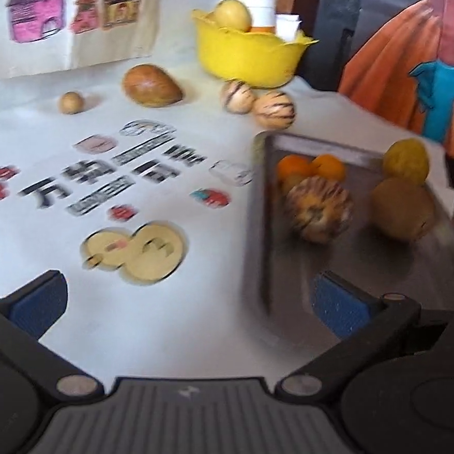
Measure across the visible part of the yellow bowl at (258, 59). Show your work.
Actual span ≈ 16.6 cm
Edges: (197, 42), (298, 63)
Span in pixels = √((298 - 197)² + (63 - 42)²) = 103 px
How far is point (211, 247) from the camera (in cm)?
25.9
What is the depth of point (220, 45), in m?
0.559
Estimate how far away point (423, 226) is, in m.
0.270
